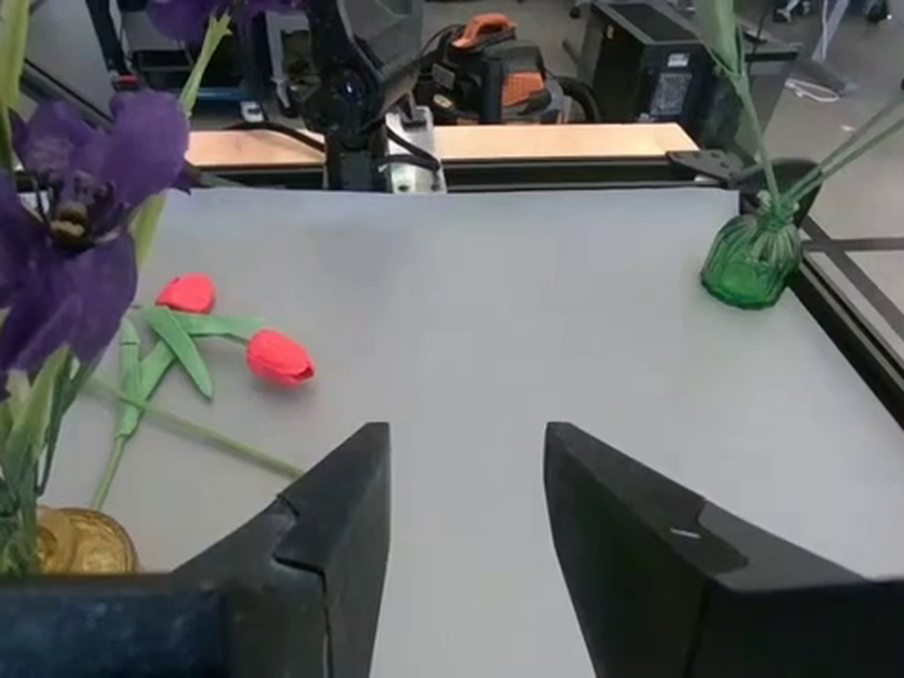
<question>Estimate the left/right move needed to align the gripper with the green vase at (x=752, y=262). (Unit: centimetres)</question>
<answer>25.2 cm right.</answer>
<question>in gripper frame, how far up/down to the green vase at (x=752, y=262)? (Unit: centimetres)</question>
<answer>5.1 cm down.</answer>
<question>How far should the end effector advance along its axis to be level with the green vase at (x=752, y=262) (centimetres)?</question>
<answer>Approx. 36.6 cm.</answer>
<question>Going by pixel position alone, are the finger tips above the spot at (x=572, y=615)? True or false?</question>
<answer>True.</answer>
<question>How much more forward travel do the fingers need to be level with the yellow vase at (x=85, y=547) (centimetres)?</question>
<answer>Approx. 10.6 cm.</answer>
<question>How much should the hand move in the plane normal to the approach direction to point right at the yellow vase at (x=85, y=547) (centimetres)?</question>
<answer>14.5 cm left, 11.0 cm down.</answer>
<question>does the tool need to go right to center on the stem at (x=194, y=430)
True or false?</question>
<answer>False.</answer>
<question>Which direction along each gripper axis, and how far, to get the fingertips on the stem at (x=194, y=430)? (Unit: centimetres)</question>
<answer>15.1 cm left, 13.3 cm down, 24.9 cm forward.</answer>
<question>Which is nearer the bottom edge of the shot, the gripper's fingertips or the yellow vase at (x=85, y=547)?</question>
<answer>The yellow vase at (x=85, y=547).</answer>
